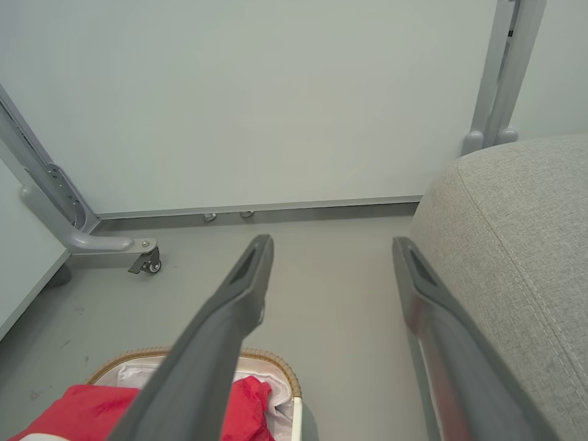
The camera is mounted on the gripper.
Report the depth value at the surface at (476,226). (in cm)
Approximately 27.8 centimeters.
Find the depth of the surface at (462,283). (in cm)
Approximately 26.9 centimeters.
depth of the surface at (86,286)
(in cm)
Approximately 75.7 centimeters.
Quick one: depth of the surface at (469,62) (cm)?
Approximately 50.6 centimeters.
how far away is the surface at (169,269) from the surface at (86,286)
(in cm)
Approximately 20.5 centimeters.
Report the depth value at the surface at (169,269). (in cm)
Approximately 75.4 centimeters.
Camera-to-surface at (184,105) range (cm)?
Approximately 61.8 centimeters.
